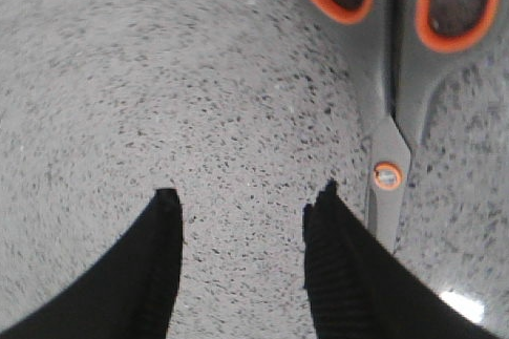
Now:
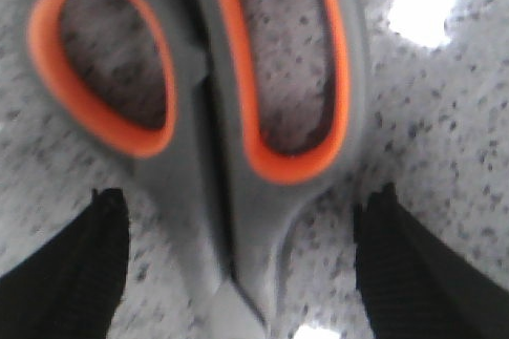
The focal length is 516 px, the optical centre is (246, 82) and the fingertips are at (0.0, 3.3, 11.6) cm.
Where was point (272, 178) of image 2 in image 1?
[432, 48]
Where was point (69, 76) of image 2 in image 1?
out of view
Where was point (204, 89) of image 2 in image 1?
out of view
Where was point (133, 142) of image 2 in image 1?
[339, 17]
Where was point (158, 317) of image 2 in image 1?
[336, 141]
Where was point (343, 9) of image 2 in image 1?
out of view
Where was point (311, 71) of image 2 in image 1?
out of view
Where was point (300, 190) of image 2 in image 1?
[451, 59]
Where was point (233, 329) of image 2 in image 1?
[387, 150]
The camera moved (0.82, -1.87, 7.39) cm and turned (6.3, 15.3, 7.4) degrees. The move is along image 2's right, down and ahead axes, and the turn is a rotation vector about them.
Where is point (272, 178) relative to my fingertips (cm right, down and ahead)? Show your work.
Same point in image 1: (432, 48)
Lens distortion: small
Without the rotation = (432, 48) rotated by (-6.3, -15.3, -7.4) degrees = (285, 92)
Parallax in y = 92 − 178 = -86 px
Pixels from centre = 92 − 82 = 10 px
Depth = (focal length × move down − pixels from centre × move ahead) / parallax = (516 × (-1.87) − 10 × 7.39) / (-86) = (-964.92 − 73.9) / (-86) = -1038.82 / (-86) = 12.1 cm
Right of the camera = (x − centre x) × depth / focal length = (272 − 246) × 12.1 / 516 = 0.6 cm
Down from the camera = (y − centre y) × depth / focal length = (178 − 82) × 12.1 / 516 = 2.3 cm
Offset = (right, down, depth) − fingertips = (0.6, 2.3, 12.1) − (0.0, 3.3, 11.6) = (0.6, -1.0, 0.5) cm
Between the fingers? maybe
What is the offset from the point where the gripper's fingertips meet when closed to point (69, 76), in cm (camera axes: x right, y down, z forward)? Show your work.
Same point in image 1: out of view, so can't triangulate
Depth by eye ≈ 12.5 cm
Right of the camera = (x − centre x) × depth / focal length = (69 − 246) × 12.5 / 516 = -4.3 cm
Down from the camera = (y − centre y) × depth / focal length = (76 − 82) × 12.5 / 516 = -0.1 cm
Offset = (right, down, depth) − fingertips = (-4.3, -0.1, 12.5) − (0.0, 3.3, 11.6) = (-4.3, -3.4, 0.9) cm
Between the fingers? no
